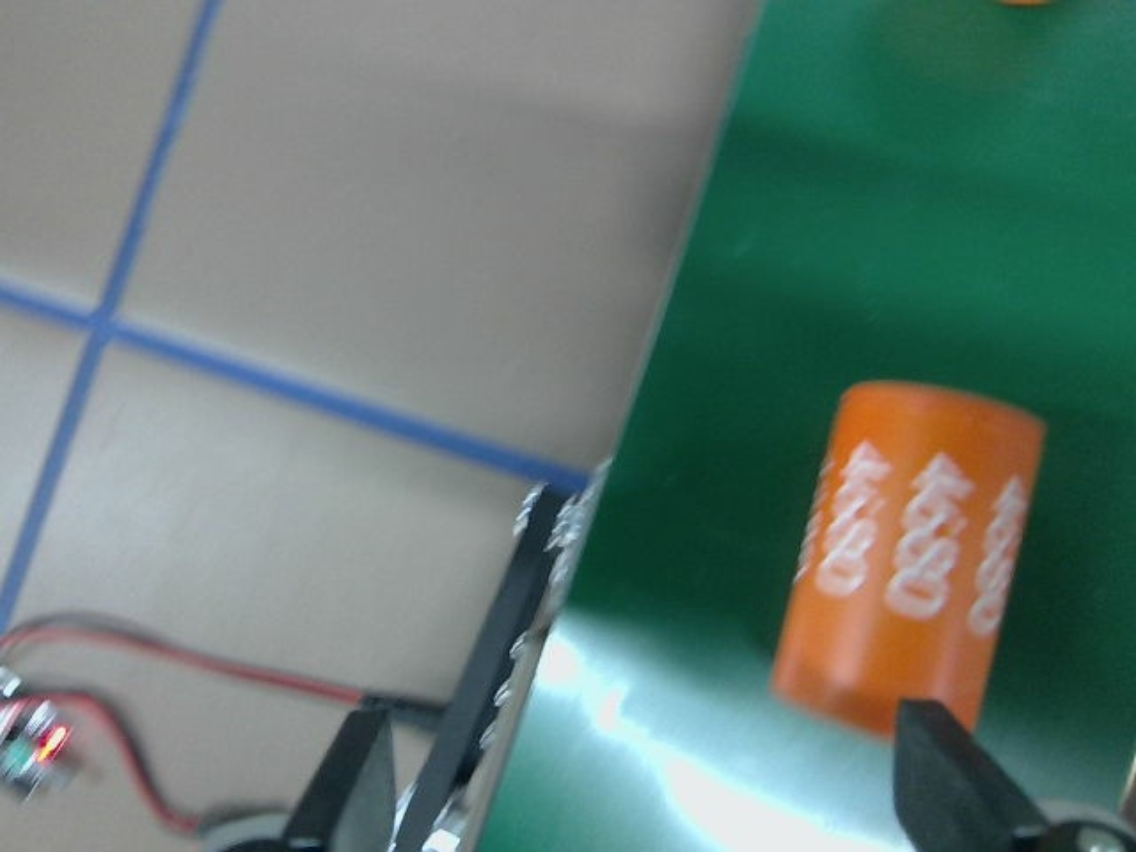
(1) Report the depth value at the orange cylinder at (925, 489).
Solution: The range from the camera to the orange cylinder at (925, 489) is 0.188 m.
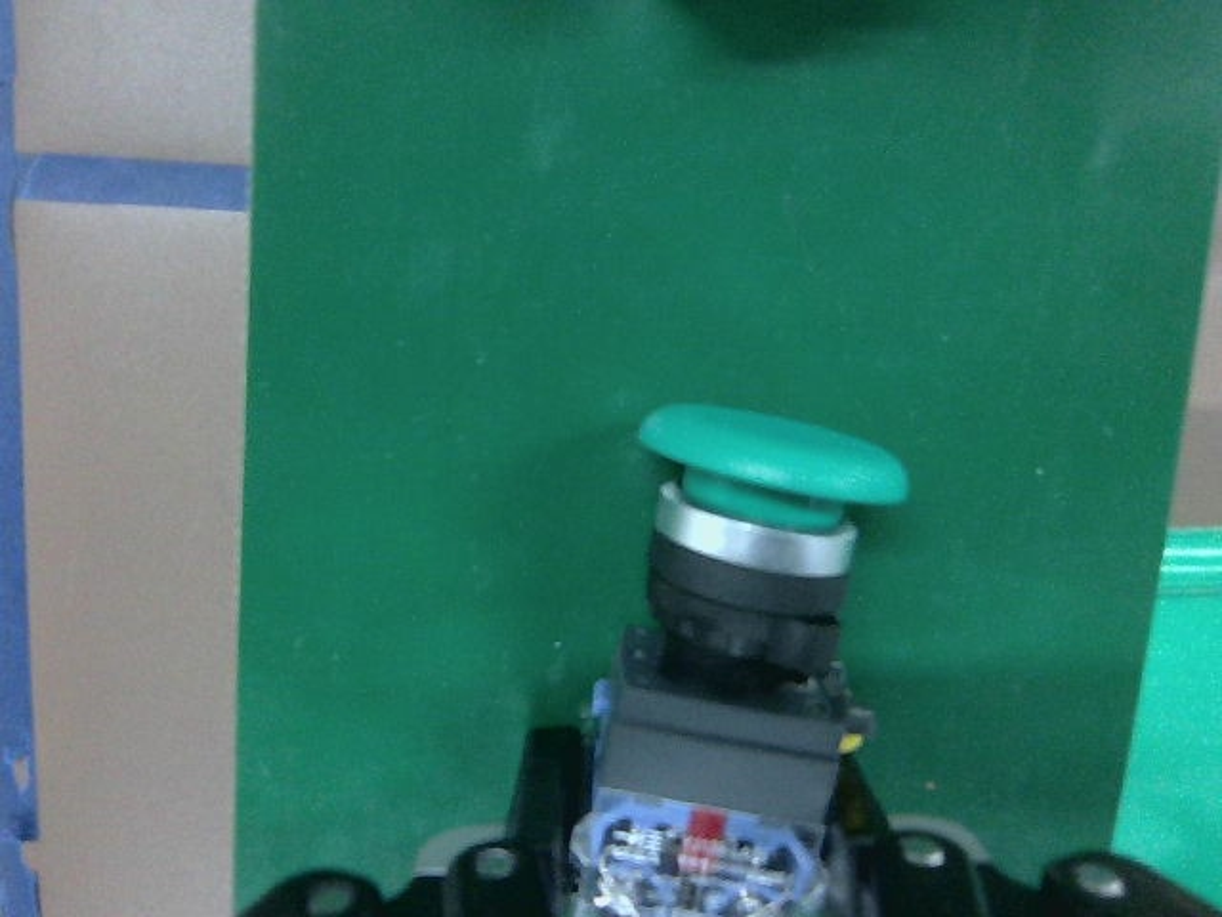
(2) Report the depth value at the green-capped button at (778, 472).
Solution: The range from the camera to the green-capped button at (778, 472) is 0.116 m.
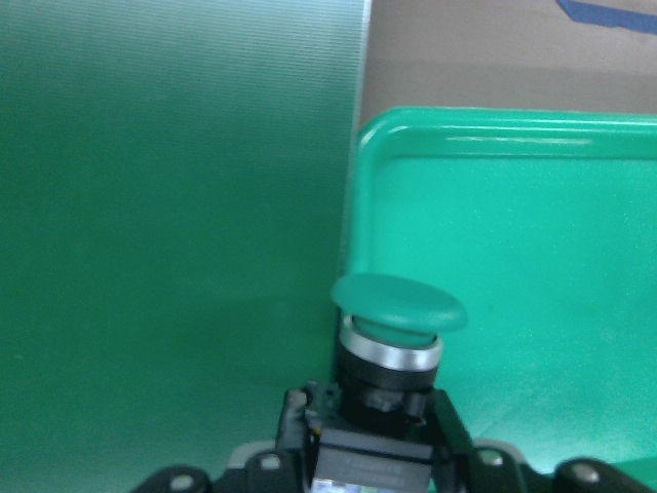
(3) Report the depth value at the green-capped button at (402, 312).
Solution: The range from the camera to the green-capped button at (402, 312) is 0.149 m.
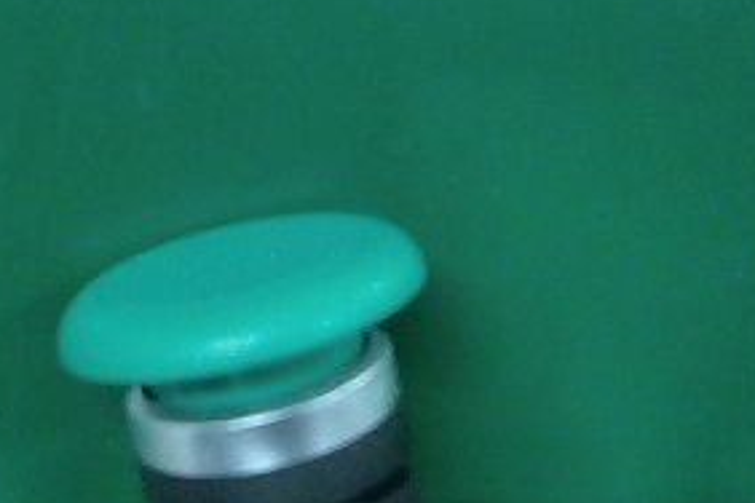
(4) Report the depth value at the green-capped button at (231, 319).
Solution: The range from the camera to the green-capped button at (231, 319) is 0.128 m.
